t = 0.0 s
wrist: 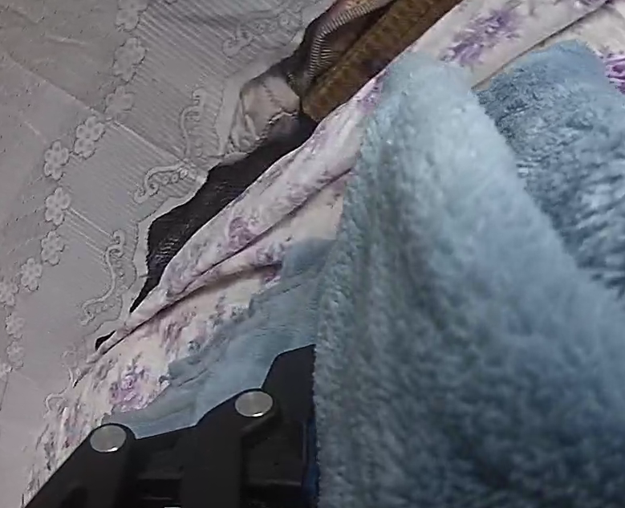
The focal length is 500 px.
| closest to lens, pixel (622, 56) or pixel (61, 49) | Pixel (622, 56). |
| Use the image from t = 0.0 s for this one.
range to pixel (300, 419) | 0.081 m. |
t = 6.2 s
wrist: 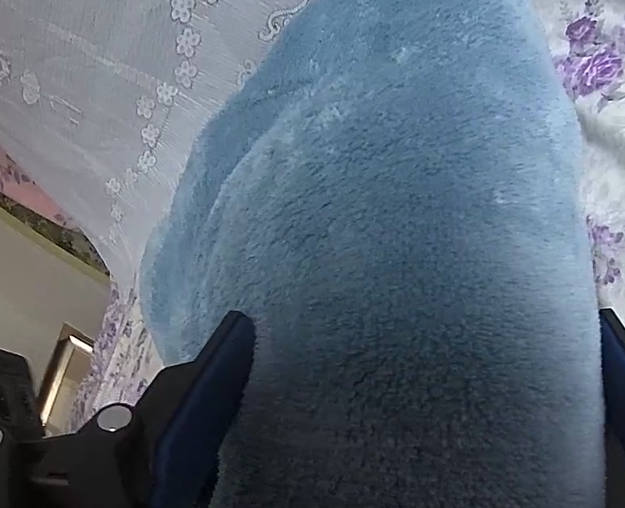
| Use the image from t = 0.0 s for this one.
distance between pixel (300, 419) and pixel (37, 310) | 0.711 m. |
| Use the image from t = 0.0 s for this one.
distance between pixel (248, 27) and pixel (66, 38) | 0.227 m. |
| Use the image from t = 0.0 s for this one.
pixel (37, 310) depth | 0.654 m. |
